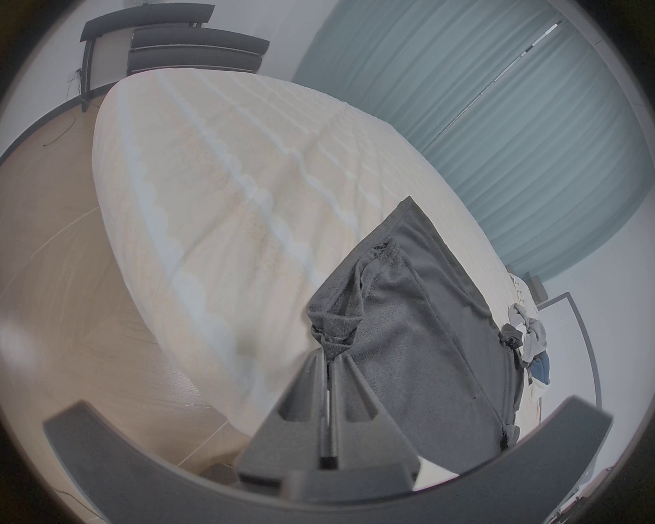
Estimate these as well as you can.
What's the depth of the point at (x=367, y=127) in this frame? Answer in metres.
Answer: 0.513 m.
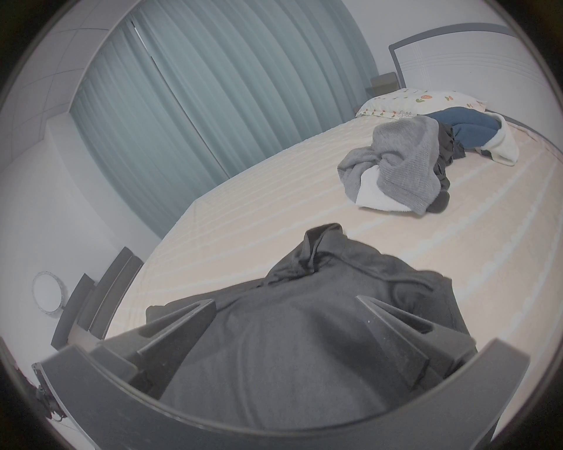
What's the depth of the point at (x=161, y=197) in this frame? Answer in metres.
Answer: 1.581 m.
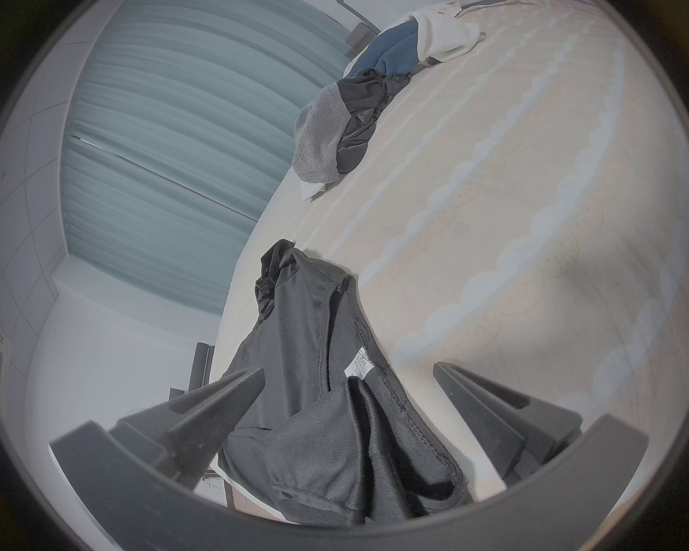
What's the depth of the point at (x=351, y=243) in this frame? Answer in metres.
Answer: 0.207 m.
